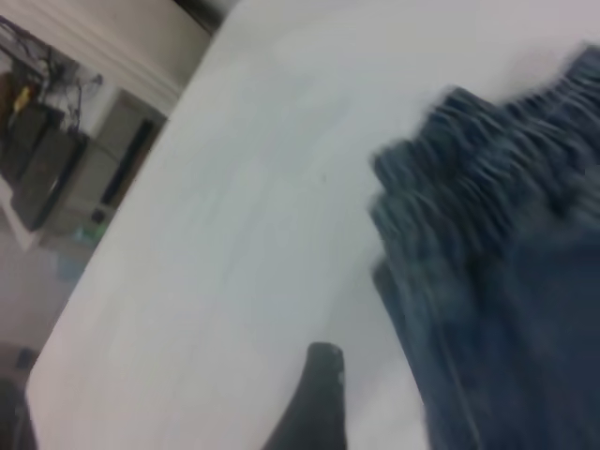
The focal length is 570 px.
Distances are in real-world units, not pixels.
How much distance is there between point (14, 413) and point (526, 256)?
7.690 ft

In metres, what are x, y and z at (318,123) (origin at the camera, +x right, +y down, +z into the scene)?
(0.020, -0.089, 0.476)

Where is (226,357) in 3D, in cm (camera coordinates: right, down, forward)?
(-5.4, 10.1, 45.1)

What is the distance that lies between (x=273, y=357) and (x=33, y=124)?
5.477 feet

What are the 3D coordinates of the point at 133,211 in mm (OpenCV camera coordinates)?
(-198, -23, 703)

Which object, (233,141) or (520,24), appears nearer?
(520,24)

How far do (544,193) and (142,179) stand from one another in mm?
542

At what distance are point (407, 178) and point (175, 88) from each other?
21.03 inches

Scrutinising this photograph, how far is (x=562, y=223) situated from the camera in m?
0.258

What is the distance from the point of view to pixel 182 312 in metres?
0.526

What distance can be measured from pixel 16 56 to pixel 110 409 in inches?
73.01

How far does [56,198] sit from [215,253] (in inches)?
40.92

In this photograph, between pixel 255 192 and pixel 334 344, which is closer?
pixel 334 344

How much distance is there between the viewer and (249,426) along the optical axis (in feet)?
1.323

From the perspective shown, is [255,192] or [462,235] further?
[255,192]

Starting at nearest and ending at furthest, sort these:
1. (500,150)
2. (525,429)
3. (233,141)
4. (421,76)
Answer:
(525,429)
(500,150)
(421,76)
(233,141)

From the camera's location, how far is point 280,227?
1.502 ft

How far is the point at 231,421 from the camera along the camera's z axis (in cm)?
41.9

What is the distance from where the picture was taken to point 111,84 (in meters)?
1.399

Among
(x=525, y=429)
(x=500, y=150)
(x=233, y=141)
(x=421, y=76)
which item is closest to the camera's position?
(x=525, y=429)

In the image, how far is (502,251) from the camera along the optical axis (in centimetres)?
27.6

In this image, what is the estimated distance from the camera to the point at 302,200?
1.476ft

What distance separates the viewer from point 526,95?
0.320 meters
